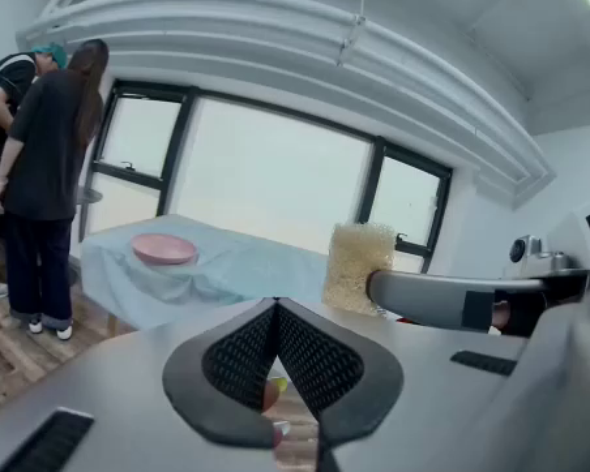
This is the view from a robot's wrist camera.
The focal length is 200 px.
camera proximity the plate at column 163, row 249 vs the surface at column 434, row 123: The plate at column 163, row 249
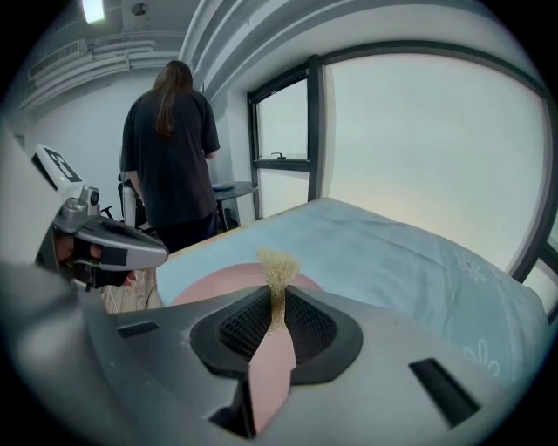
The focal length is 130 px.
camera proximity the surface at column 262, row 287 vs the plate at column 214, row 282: The surface at column 262, row 287
